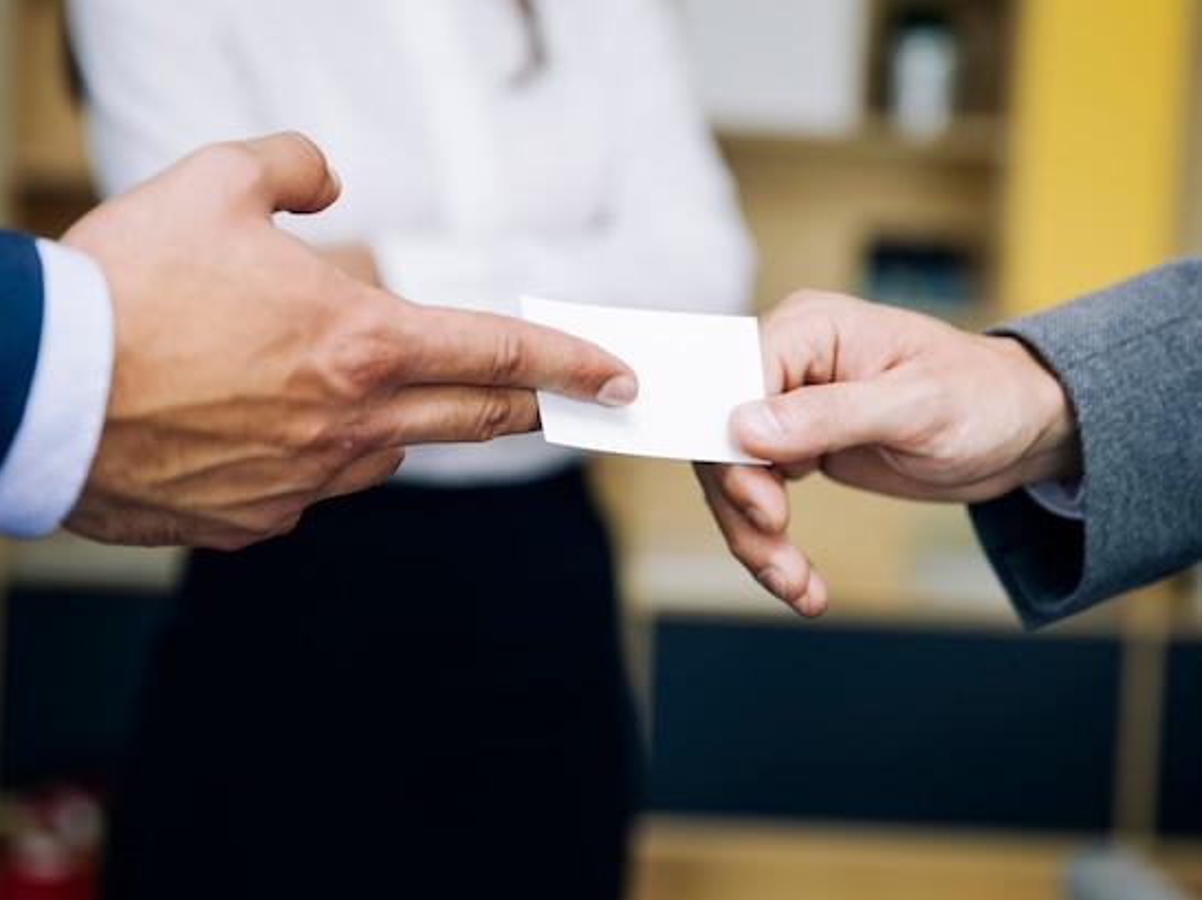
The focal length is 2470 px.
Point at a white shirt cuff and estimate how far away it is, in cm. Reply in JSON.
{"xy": [58, 401], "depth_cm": 77.8}
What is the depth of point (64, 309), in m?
0.776
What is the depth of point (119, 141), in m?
1.034
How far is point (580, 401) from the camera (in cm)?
85.8
